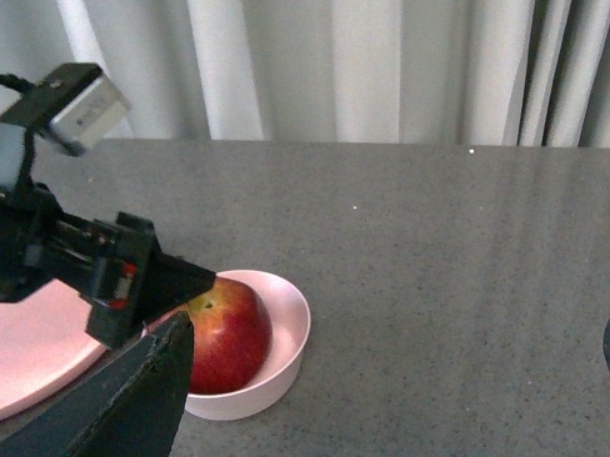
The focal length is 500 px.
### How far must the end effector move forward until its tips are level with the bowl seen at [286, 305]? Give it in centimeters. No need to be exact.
Close to 24 centimeters.

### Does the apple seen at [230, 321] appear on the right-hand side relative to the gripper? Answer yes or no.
no

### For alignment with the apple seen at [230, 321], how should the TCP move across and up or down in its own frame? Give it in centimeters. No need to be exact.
Move 9 centimeters to the left and 16 centimeters down.

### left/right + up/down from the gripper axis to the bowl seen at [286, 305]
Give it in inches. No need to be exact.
To line the gripper up with the bowl seen at [286, 305] in its own frame, it should move 3 inches to the left and 8 inches down.

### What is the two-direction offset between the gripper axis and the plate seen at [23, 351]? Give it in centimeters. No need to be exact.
The in-plane displacement from the gripper axis to the plate seen at [23, 351] amounts to 28 centimeters to the left and 22 centimeters down.

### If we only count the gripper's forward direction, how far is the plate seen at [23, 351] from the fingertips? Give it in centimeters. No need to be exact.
About 21 centimeters, forward only.

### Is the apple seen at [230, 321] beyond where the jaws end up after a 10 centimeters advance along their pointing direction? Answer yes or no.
yes

